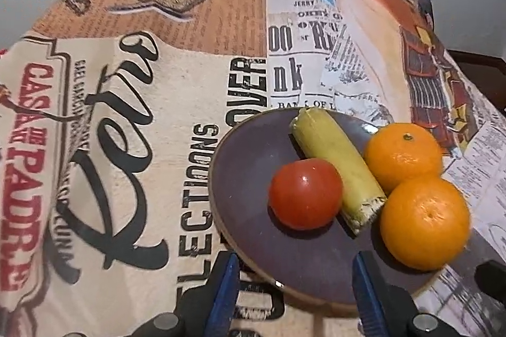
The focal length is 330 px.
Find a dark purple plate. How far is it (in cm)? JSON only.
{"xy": [310, 266], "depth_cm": 20.7}
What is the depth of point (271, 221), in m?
0.226
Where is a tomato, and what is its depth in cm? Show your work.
Position in the image: (303, 197)
Opposite edges: (268, 194), (342, 194)
Apparent size = 342 - 268 = 74 px
Actual size ~ 4.7 cm
Depth = focal length * actual size / apparent size = 330 * 4.7 / 74 = 21.0 cm
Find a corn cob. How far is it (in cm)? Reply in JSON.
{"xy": [316, 131], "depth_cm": 25.9}
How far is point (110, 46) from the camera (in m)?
0.309
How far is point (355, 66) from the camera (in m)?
0.383
